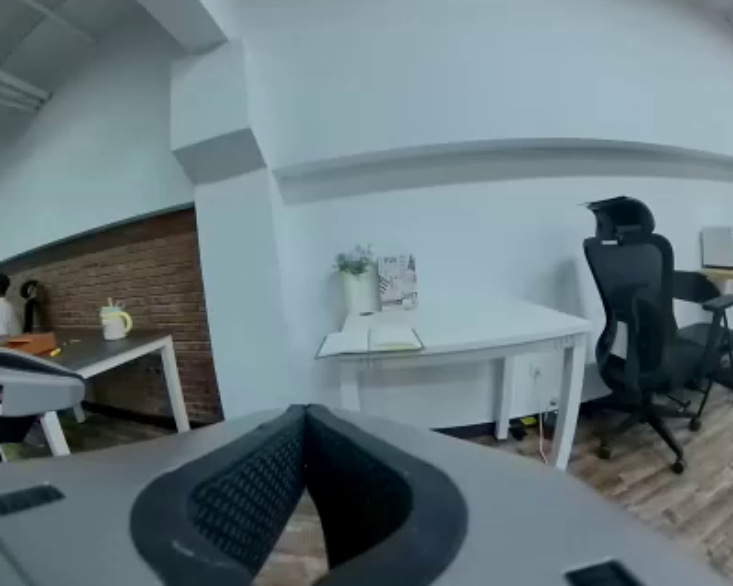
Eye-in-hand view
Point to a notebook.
(372, 338)
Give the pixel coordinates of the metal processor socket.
Not in this picture.
